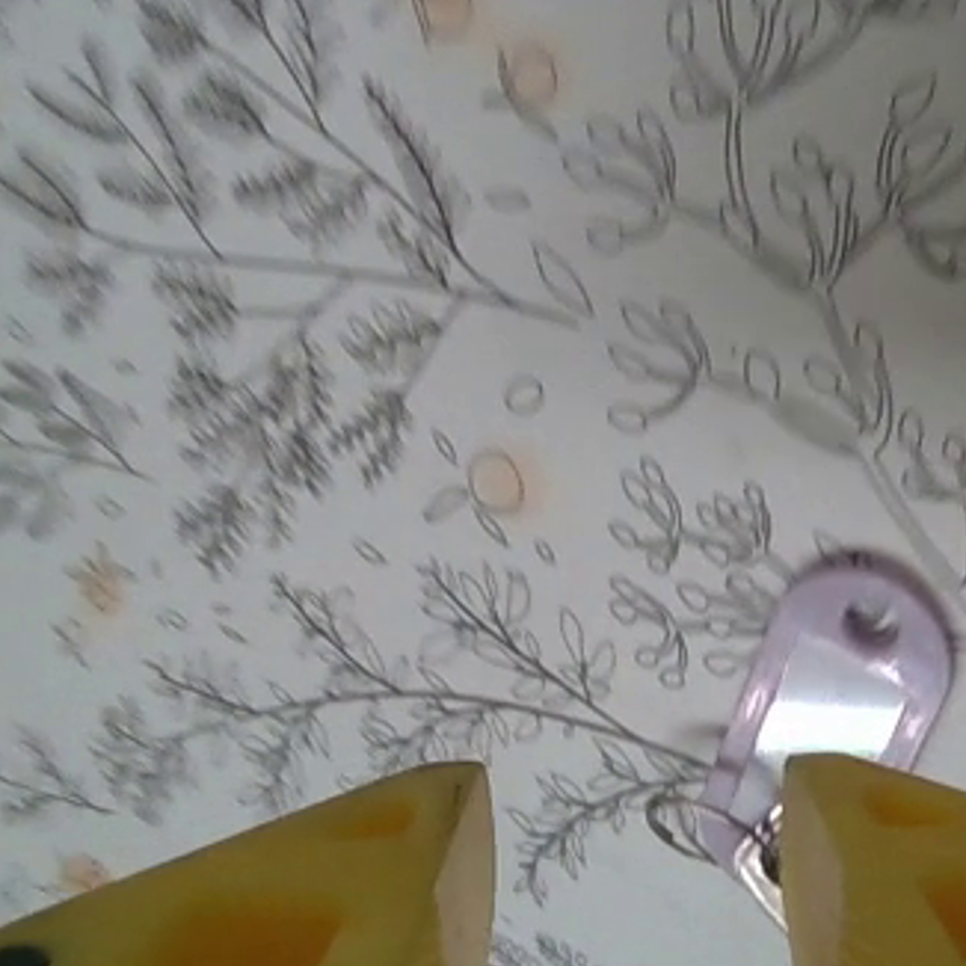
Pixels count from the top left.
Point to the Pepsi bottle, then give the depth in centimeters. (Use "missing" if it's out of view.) missing
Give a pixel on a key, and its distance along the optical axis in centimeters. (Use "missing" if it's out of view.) x=837, y=685, 13.8 cm
